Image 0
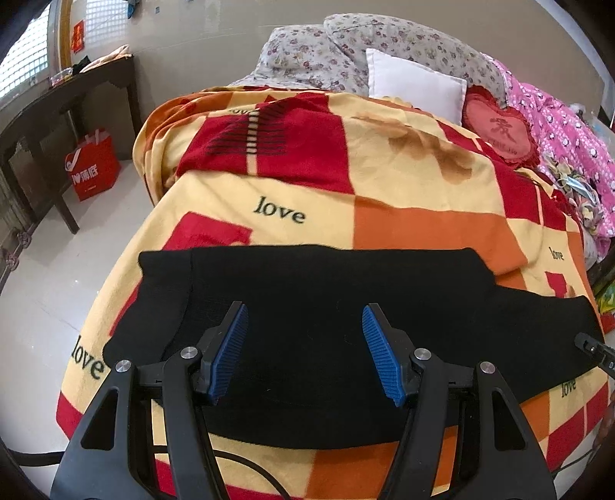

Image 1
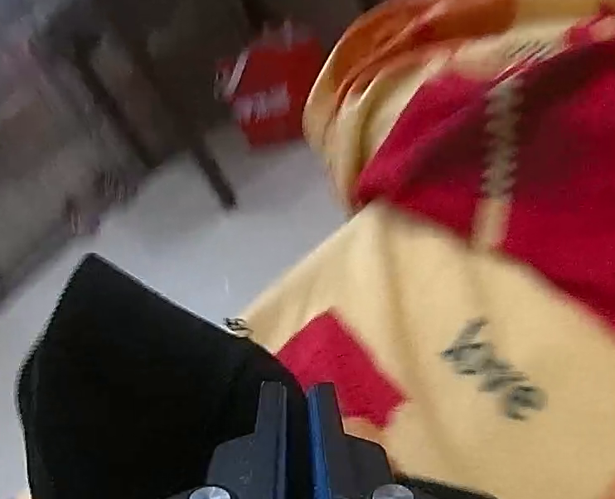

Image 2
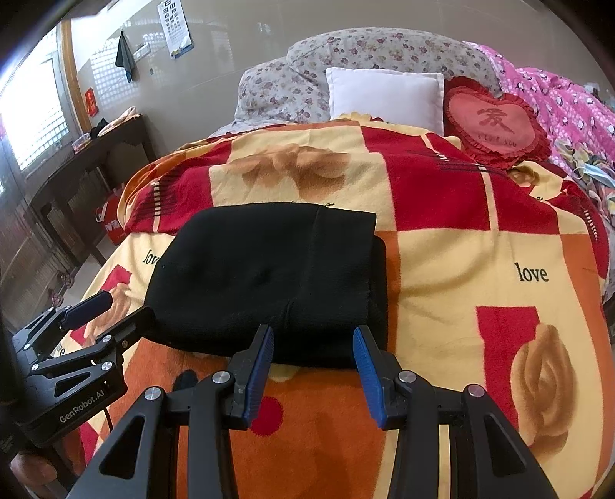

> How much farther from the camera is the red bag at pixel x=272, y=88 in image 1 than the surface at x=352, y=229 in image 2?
137.8 cm
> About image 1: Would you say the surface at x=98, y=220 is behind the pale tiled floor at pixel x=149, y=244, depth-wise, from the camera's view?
yes
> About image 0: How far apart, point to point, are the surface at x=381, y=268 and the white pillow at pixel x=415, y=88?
about 77.0 cm
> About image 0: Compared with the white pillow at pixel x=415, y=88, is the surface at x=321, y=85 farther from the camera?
yes
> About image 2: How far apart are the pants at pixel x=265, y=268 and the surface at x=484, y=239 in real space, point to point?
about 23.8 cm
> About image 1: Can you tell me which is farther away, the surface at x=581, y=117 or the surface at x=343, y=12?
the surface at x=343, y=12
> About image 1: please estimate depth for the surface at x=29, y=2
about 169.1 cm
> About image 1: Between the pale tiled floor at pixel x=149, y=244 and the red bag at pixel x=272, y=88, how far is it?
about 63.9 cm
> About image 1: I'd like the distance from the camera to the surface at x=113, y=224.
about 185.4 cm
